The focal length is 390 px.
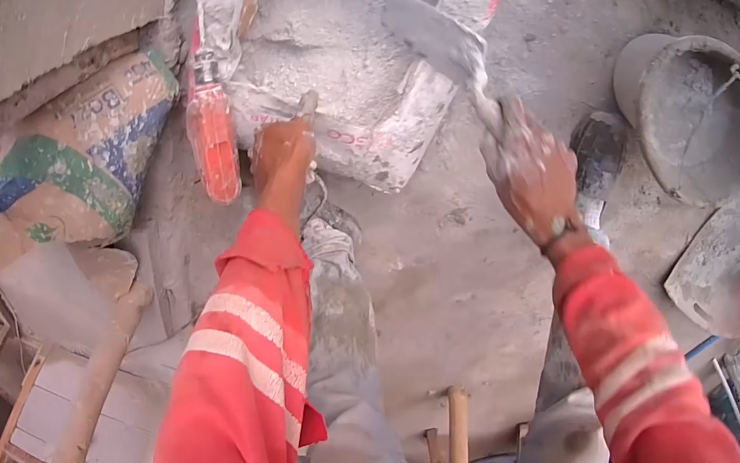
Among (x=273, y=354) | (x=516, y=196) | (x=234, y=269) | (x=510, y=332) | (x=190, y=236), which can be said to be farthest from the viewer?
(x=510, y=332)

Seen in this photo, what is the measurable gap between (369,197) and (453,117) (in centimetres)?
22.3

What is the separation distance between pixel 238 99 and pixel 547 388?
61.0 centimetres

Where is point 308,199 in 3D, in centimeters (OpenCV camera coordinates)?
(-10.9, -5.8, 68.8)

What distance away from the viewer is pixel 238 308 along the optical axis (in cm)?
26.5

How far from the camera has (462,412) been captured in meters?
1.072

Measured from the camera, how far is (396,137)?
0.533 m

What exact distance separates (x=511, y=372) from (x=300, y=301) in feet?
3.380

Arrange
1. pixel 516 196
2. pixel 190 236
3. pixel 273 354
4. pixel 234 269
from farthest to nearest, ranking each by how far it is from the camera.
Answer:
pixel 190 236
pixel 516 196
pixel 234 269
pixel 273 354

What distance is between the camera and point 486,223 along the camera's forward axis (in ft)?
2.527

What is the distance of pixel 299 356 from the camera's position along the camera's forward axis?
0.276 meters

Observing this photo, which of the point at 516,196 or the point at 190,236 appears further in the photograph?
the point at 190,236

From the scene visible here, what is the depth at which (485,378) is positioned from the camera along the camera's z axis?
1139mm

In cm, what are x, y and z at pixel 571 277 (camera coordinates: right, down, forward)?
(18.2, 3.5, 31.5)

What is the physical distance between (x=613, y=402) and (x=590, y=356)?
0.049m

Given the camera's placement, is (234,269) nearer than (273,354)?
No

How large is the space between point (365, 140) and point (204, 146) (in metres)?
0.214

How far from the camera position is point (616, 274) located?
303 millimetres

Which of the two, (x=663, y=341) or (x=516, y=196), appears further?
(x=516, y=196)

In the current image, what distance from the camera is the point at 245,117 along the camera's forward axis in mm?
513

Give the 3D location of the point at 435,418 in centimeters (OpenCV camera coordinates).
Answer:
(26.1, 71.2, 136.0)

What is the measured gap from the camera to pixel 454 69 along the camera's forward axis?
44.8 centimetres

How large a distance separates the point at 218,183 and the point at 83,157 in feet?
0.640
